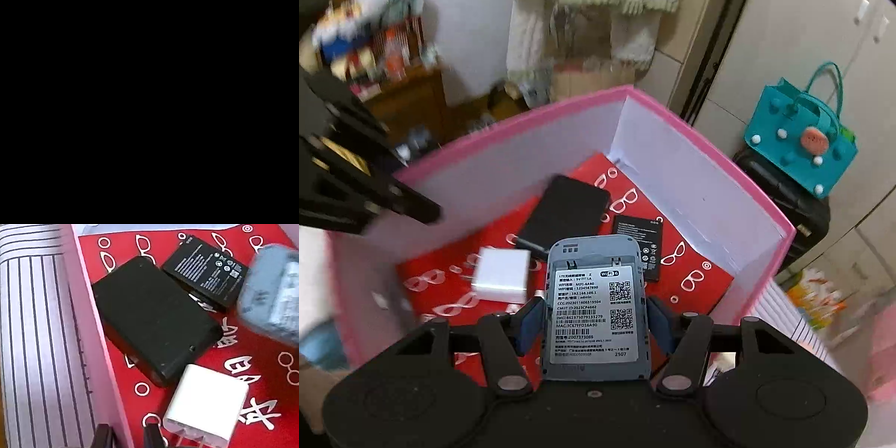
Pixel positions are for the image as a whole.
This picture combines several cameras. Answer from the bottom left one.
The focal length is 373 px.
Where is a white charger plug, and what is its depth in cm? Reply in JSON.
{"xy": [207, 409], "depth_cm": 22.1}
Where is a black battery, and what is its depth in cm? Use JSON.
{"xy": [204, 268], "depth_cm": 29.8}
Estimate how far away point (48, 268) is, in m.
0.32
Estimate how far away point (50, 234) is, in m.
0.34
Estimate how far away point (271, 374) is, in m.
0.25
